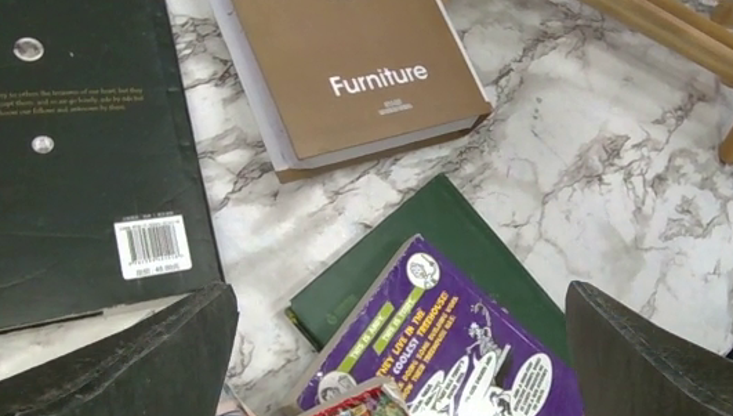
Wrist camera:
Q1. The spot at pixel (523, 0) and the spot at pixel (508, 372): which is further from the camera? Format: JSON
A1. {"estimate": "spot at pixel (523, 0)"}

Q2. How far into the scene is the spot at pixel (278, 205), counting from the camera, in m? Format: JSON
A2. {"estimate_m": 0.391}

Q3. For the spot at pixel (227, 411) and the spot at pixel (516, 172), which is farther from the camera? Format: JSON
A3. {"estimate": "spot at pixel (516, 172)"}

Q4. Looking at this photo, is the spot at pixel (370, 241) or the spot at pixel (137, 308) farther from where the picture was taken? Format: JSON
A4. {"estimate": "spot at pixel (370, 241)"}

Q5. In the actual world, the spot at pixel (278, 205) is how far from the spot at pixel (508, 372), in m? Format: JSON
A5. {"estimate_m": 0.180}

